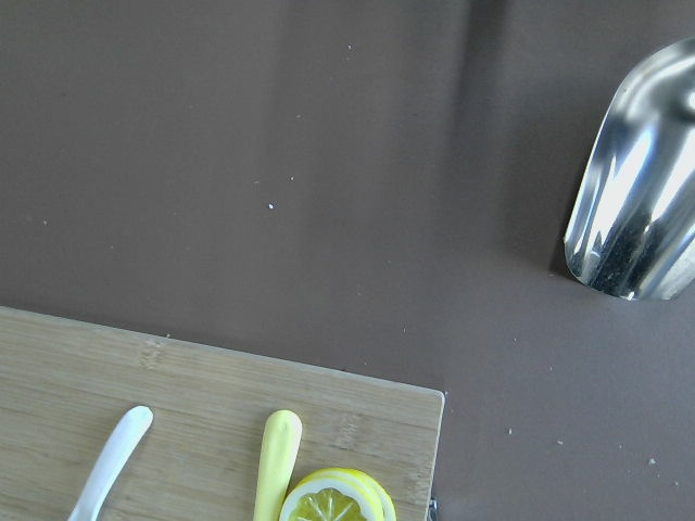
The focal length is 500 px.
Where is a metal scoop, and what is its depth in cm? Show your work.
Location: (631, 228)
Edges: (629, 73), (629, 299)
Span in the image = 299 - 73 = 226 px
Real span ≈ 12.5 cm
Depth = focal length × real span / span in the image = 500 × 12.5 / 226 = 27.7 cm
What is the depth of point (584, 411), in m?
0.299
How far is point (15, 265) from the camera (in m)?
0.359
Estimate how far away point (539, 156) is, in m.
0.314
